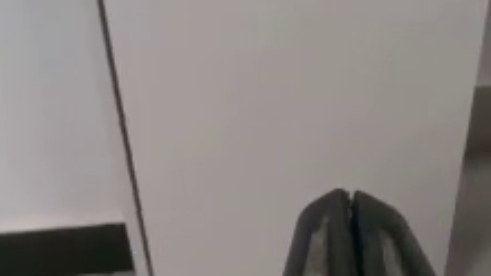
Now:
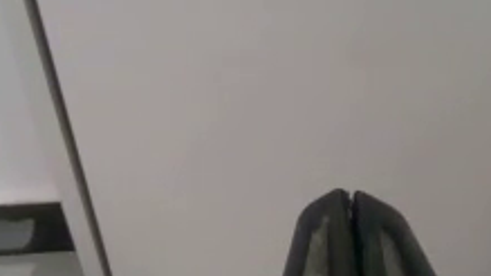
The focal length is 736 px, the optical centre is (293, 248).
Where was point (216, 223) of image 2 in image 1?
[206, 159]
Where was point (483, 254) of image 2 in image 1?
[407, 191]
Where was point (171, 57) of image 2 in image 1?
[171, 28]
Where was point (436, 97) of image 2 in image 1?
[350, 57]
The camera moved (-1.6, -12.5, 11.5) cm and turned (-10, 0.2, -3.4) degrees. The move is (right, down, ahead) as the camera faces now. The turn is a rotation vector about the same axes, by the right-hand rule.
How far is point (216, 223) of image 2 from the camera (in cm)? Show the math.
Same point in image 1: (206, 159)
Lens distortion: small
With the camera's turn undone = (206, 159) rotated by (10, -0.2, 3.4) degrees = (210, 19)
Shift in y = 19 - 223 = -204 px
Pixels from centre = 19 - 248 = -229 px
Depth = (focal length × move down - pixels from centre × move ahead) / shift = (736 × (-12.5) - (-229) × 11.5) / (-204) = (-9200 - (-2633.5)) / (-204) = -6566.5 / (-204) = 32.2 cm
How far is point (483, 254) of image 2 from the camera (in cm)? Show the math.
Same point in image 1: (407, 191)
Lens distortion: small
With the camera's turn undone = (407, 191) rotated by (10, -0.2, 3.4) degrees = (415, 66)
Shift in y = 66 - 254 = -188 px
Pixels from centre = 66 - 248 = -182 px
Depth = (focal length × move down - pixels from centre × move ahead) / shift = (736 × (-12.5) - (-182) × 11.5) / (-188) = (-9200 - (-2093)) / (-188) = -7107 / (-188) = 37.8 cm
